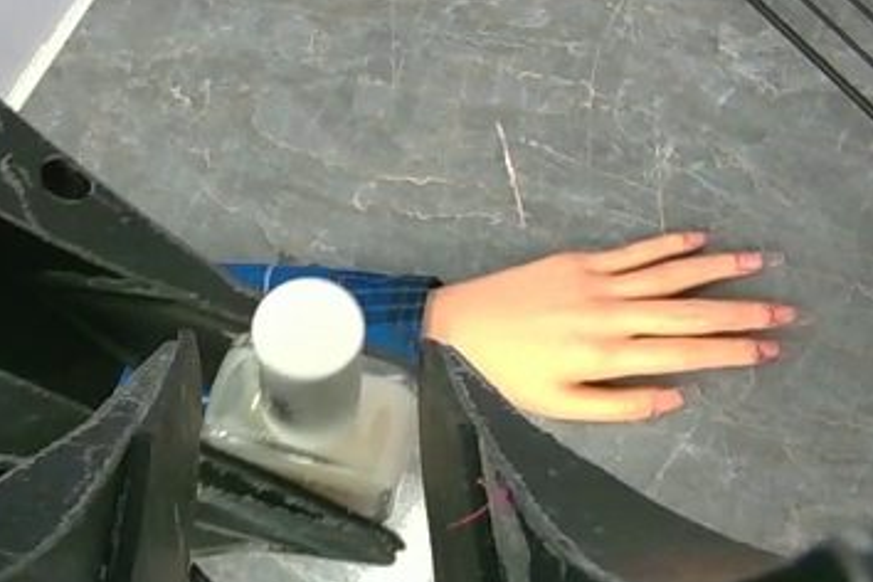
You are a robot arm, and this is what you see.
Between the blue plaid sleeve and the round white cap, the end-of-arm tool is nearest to the round white cap.
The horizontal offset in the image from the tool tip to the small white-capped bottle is 0.001 m to the left.
